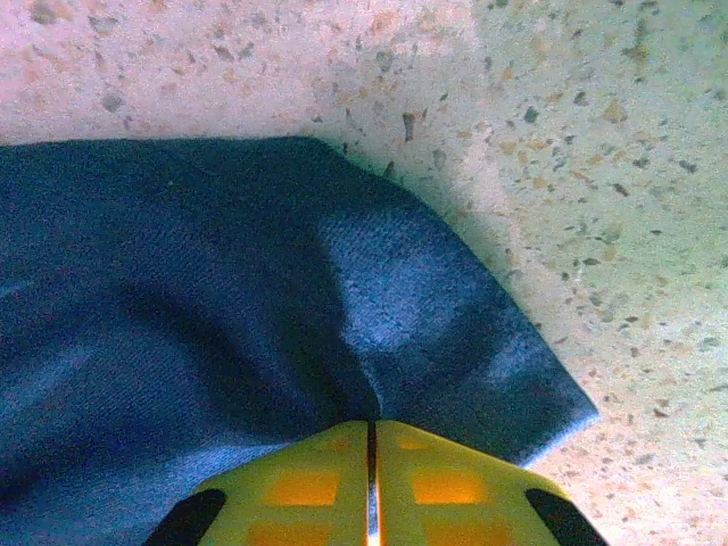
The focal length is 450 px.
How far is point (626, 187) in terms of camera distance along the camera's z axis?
82mm

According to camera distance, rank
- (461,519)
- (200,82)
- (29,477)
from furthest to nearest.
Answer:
1. (29,477)
2. (200,82)
3. (461,519)

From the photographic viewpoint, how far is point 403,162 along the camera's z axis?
8.3 cm

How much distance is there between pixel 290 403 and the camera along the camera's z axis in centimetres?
9.6

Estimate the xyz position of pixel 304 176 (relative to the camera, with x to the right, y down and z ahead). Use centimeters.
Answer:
(-1.1, -1.9, 8.2)

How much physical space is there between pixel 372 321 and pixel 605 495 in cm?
7.3

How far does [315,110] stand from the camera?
8.0cm

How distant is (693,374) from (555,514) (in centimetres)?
6.0

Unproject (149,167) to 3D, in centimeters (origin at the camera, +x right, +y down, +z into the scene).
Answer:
(-4.0, -2.1, 8.3)

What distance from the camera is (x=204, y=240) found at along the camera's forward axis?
0.086m

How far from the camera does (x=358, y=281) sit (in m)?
0.087

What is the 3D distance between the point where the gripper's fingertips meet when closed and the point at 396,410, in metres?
0.009

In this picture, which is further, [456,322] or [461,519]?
[456,322]

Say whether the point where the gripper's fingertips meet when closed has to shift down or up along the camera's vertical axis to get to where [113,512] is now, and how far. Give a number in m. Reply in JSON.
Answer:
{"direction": "down", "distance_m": 0.021}

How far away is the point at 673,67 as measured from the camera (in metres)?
0.075

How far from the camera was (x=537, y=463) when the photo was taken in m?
0.104

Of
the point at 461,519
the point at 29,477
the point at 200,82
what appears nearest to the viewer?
the point at 461,519

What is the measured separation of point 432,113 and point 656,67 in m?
0.038

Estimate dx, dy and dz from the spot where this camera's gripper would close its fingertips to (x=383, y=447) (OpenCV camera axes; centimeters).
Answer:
(0.2, -0.6, -1.7)

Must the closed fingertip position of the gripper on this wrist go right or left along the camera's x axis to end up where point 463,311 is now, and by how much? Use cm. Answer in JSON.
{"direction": "right", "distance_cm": 1.8}

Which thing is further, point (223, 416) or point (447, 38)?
point (223, 416)

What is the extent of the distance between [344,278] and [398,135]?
0.093 ft

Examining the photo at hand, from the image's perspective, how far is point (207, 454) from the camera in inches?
3.88

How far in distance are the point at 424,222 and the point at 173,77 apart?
0.173 ft

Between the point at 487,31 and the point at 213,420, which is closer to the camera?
the point at 487,31

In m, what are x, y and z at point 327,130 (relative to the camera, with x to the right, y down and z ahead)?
(-0.007, -0.027, 0.082)
